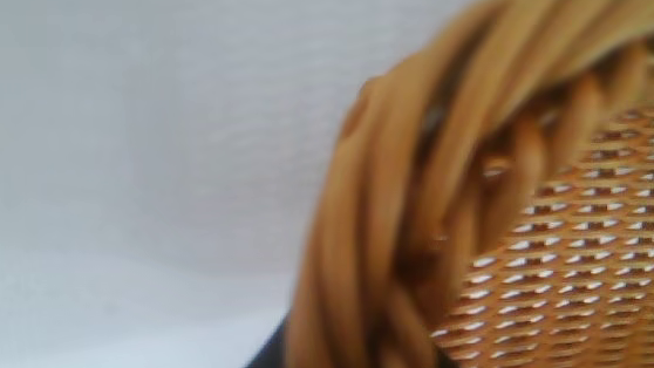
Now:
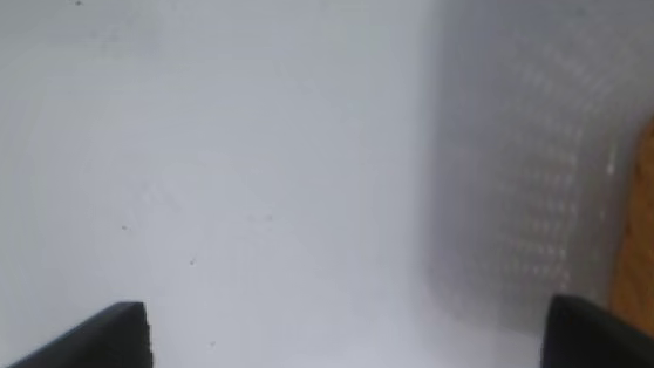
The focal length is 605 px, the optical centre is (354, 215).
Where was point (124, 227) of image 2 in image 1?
out of view
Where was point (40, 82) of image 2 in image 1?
out of view
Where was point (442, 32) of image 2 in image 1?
out of view
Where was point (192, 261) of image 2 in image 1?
out of view
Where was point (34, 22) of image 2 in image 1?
out of view
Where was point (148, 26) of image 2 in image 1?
out of view
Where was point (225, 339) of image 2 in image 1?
out of view
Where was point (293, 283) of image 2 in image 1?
out of view
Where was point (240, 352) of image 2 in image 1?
out of view
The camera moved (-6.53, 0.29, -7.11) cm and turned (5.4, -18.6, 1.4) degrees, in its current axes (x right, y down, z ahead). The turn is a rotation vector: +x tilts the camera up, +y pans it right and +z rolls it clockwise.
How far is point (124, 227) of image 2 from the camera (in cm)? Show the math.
Match in image 1: out of view, so can't triangulate
Depth ~ 26.2 cm
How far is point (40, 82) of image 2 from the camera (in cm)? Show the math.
Match in image 1: out of view, so can't triangulate
Depth ~ 23.8 cm
